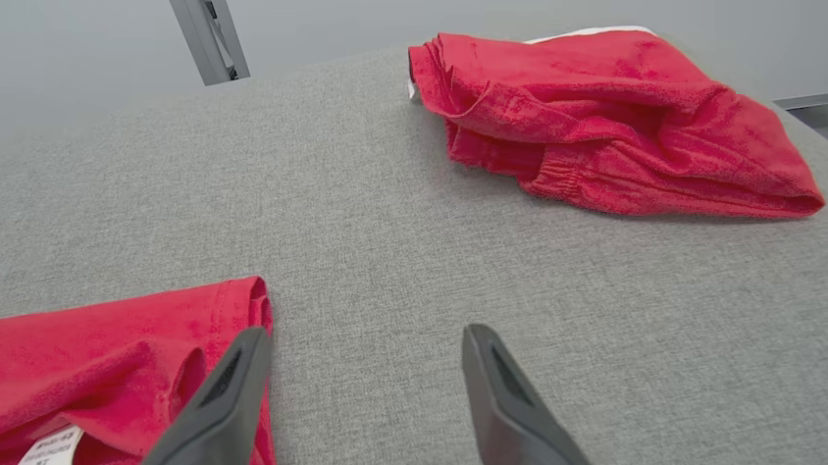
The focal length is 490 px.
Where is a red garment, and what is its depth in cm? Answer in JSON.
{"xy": [592, 115], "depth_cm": 20.6}
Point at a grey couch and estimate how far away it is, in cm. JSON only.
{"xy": [749, 353], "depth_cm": 17.2}
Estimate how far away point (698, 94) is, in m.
0.190
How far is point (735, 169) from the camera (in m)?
0.193
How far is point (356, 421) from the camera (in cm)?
17.4
